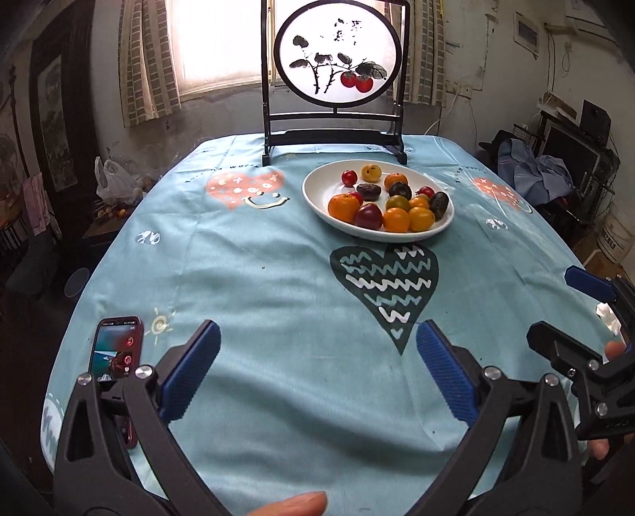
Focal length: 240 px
1. Now determine: the spot at pixel x=233, y=85 or the spot at pixel x=156, y=188, which is farther from the camera?
The spot at pixel x=233, y=85.
2. How far is it from the spot at pixel x=318, y=194 over to the spot at pixel x=433, y=395? No need to be exact.
That's roughly 34 cm.
3. What depth does the camera see the spot at pixel x=318, y=194 at? No need to be exact.
The spot at pixel x=318, y=194 sits about 41 cm away.
4. Does the gap between the lens and the spot at pixel x=394, y=191 exceed 72 cm? Yes or no?
No.
5. Estimate how far from the lens the spot at pixel x=204, y=132 is. No need to be exact.
That's 107 cm.
